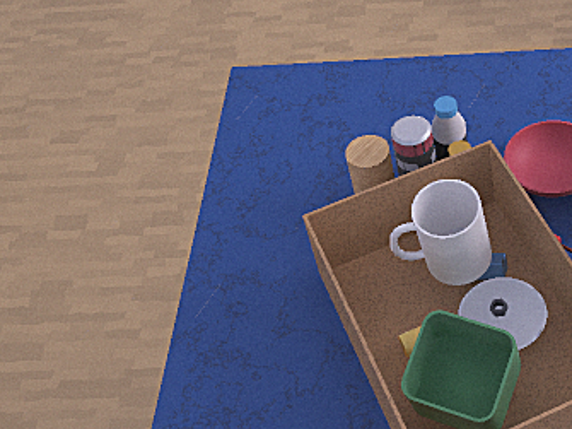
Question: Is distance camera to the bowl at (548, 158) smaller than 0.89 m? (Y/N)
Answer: N

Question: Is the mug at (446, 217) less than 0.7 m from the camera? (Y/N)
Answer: N

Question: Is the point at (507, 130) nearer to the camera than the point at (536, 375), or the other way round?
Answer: the point at (536, 375)

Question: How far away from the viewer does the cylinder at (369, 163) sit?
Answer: about 1.51 m

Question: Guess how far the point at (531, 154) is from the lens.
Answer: about 1.57 m

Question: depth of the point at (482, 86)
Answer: about 1.68 m

